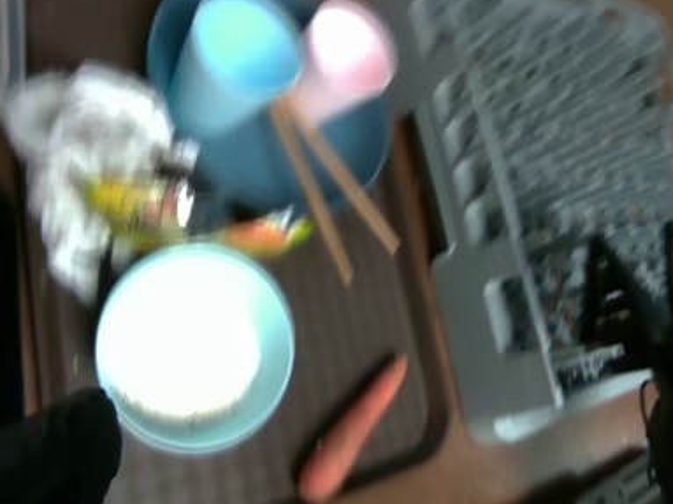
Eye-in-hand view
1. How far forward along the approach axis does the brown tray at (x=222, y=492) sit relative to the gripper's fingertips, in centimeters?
About 17.9 cm
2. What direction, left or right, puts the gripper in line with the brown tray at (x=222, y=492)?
Left
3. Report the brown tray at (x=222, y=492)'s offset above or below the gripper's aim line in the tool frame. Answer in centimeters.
Down 24.4 cm
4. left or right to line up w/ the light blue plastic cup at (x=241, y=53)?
Left
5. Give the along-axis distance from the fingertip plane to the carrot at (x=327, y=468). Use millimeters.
About 203 mm
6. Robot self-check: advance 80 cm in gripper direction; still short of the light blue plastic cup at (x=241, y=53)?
Nope
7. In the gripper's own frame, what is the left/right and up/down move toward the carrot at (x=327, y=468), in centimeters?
Left 3.8 cm and down 25.0 cm
